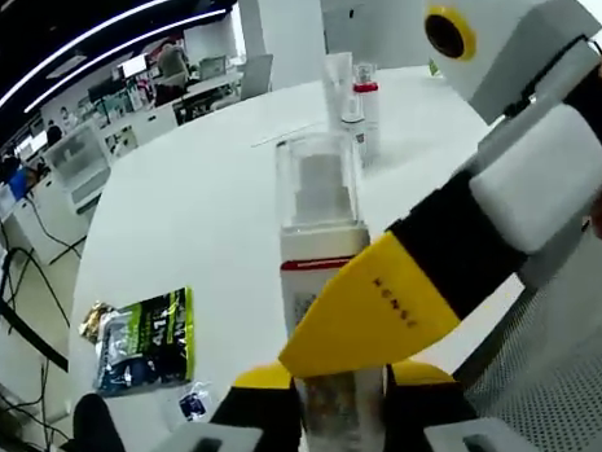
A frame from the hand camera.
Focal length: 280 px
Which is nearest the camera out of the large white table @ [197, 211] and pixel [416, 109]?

The large white table @ [197, 211] is the nearer one.

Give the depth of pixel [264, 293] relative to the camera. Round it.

Its depth is about 0.28 meters.

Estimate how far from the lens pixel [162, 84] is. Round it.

Close to 1.98 meters.

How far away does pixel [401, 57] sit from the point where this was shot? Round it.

Estimated at 2.42 meters.

